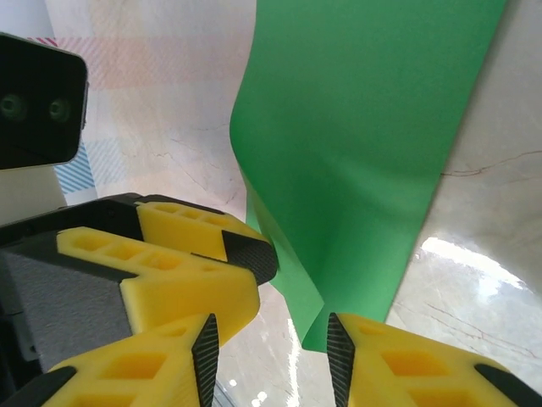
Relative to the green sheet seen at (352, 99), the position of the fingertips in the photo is lower.
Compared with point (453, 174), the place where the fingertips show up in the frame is lower.
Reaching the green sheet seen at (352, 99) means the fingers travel 0.029 m to the right, 0.054 m up and 0.055 m forward.
